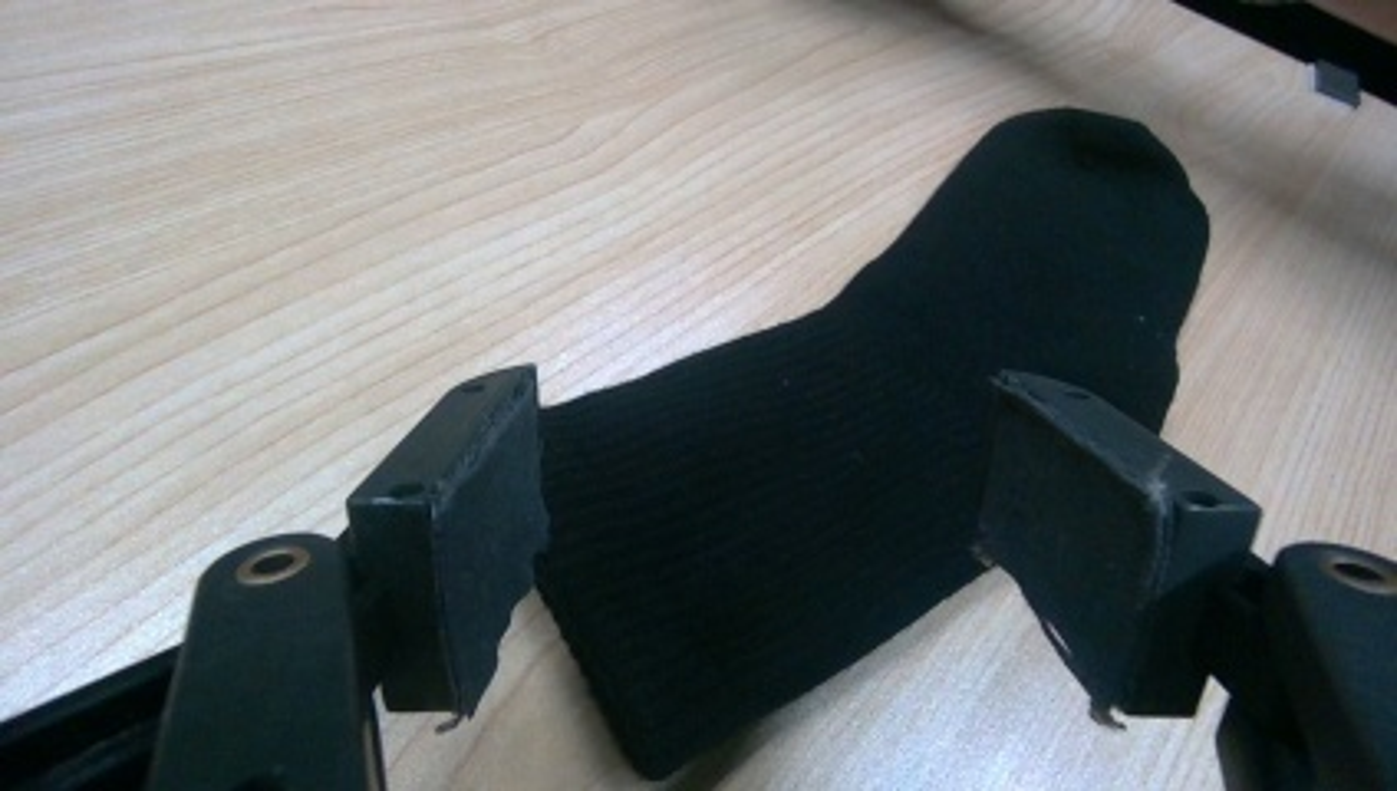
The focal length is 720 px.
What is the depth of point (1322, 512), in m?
0.172
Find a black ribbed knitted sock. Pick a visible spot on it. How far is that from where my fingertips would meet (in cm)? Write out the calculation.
Where the fingertips would meet: pixel (763, 437), depth ≈ 11.2 cm
Black ribbed knitted sock: pixel (762, 479), depth ≈ 14.4 cm
Ahead = object depth − fingertip depth = 14.4 − 11.2 = 3.2 cm
Right of the fingertips ≈ 0.3 cm
Down from the fingertips ≈ 1.0 cm
Straight-line distance = √(ahead² + right² + down²) = √(3.2² + 0.3² + 1.0²) = 3.4 cm
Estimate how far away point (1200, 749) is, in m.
0.125
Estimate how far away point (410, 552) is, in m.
0.066
